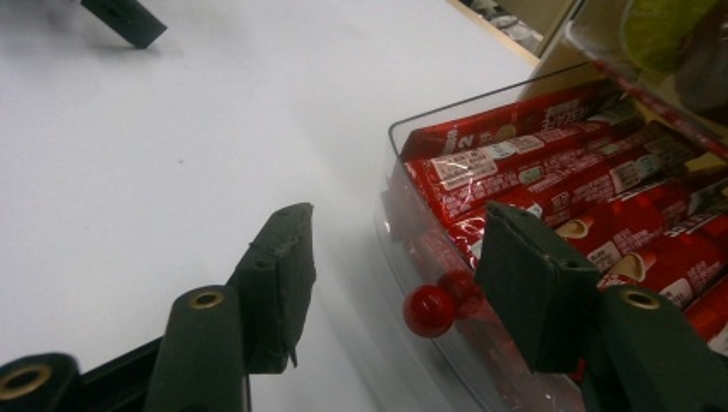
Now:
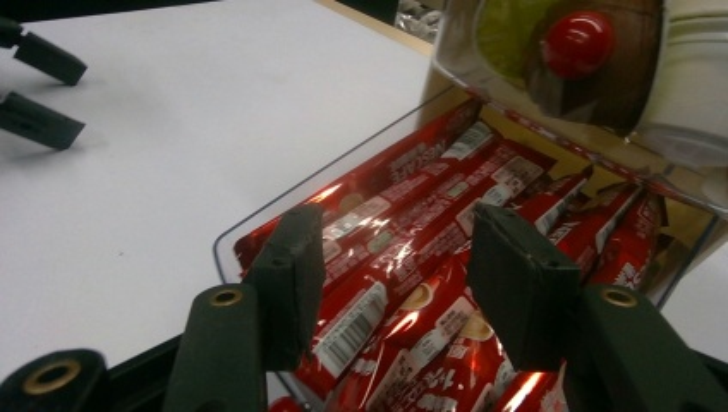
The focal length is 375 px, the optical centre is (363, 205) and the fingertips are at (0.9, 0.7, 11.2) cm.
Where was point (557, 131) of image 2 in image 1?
[699, 125]
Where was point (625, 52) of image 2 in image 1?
out of view
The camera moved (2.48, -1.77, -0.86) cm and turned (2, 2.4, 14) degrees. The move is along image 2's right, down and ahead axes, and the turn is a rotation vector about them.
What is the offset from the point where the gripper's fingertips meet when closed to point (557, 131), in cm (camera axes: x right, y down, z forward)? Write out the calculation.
In image 1: (699, 125)
Lens distortion: small
With the camera's turn undone = (699, 125) rotated by (-2, -2.4, -14) degrees = (643, 68)
Parallax in x = 643 - 557 = 86 px
Pixels from centre = 643 - 363 = 280 px
Depth = (focal length × move right - pixels from centre × move ahead) / parallax = (375 × 2.48 - 280 × (-0.86)) / 86 = (930 - (-240.8)) / 86 = 1170.8 / 86 = 13.6 cm
Right of the camera = (x - centre x) × depth / focal length = (557 - 363) × 13.6 / 375 = 7.0 cm
Down from the camera = (y - centre y) × depth / focal length = (131 - 205) × 13.6 / 375 = -2.7 cm
Offset = (right, down, depth) - fingertips = (7.0, -2.7, 13.6) - (0.9, 0.7, 11.2) = (6.1, -3.4, 2.4) cm
Between the fingers? no
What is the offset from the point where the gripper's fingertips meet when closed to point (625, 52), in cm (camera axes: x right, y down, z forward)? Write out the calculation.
In image 1: out of view, so can't triangulate
Estimated depth ≈ 10.6 cm
Right of the camera = (x - centre x) × depth / focal length = (625 - 363) × 10.6 / 375 = 7.4 cm
Down from the camera = (y - centre y) × depth / focal length = (52 - 205) × 10.6 / 375 = -4.3 cm
Offset = (right, down, depth) - fingertips = (7.4, -4.3, 10.6) - (0.9, 0.7, 11.2) = (6.5, -5.0, -0.6) cm
Between the fingers? no
